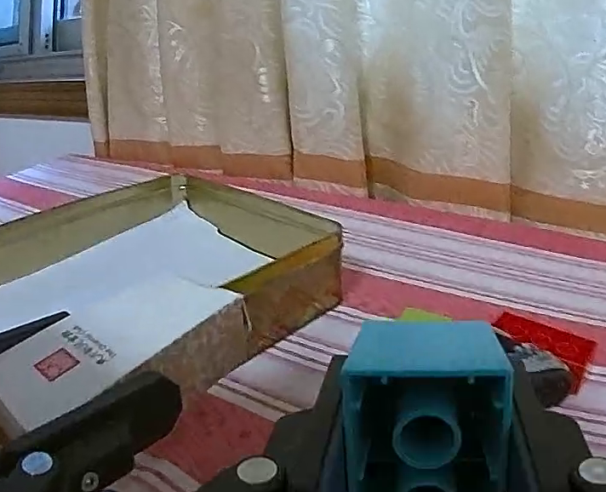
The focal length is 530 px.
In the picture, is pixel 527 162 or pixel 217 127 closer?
pixel 527 162

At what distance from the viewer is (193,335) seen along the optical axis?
14.2 centimetres

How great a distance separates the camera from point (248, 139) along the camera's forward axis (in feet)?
1.98

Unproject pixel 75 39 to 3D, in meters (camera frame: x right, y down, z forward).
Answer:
(-0.465, -0.388, 0.902)

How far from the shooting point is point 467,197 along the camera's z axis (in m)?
0.51

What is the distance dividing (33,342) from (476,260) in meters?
0.36

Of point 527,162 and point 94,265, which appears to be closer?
point 94,265

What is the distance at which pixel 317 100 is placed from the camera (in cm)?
54.0

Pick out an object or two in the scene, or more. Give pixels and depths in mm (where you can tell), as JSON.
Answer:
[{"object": "teal brick", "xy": [425, 459], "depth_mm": 92}, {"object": "red brick", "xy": [545, 340]}]

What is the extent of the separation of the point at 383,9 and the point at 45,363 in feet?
1.61

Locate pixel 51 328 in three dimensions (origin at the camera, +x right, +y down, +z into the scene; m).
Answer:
(-0.077, 0.024, 0.143)

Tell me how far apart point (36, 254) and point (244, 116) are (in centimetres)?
30.2

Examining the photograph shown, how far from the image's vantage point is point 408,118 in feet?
1.70

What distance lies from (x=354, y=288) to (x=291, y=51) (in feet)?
0.93

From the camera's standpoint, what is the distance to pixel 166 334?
140 mm

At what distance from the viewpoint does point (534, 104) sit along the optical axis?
45.5 cm

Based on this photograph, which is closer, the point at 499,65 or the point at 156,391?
the point at 156,391

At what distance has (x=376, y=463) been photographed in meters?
0.10
